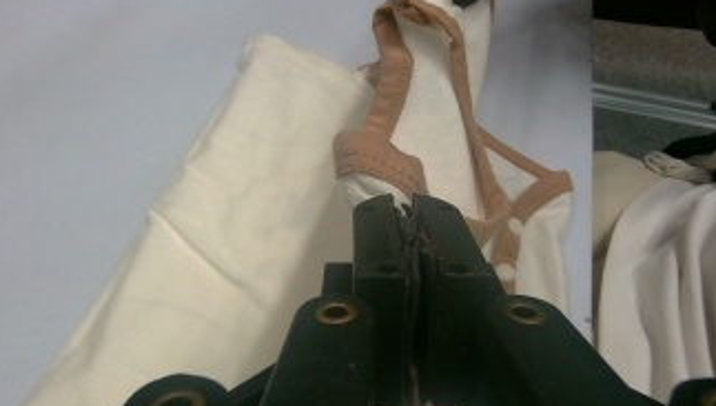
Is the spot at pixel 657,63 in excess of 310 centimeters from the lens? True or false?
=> false
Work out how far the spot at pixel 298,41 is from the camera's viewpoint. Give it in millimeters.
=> Close to 346 millimeters.
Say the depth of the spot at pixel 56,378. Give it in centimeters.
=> Maybe 19.0 centimeters.
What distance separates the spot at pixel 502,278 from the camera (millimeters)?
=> I'd estimate 213 millimeters.
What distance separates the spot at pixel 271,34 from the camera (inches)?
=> Maybe 13.9 inches.
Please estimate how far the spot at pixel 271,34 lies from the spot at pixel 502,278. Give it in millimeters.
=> Approximately 244 millimeters.
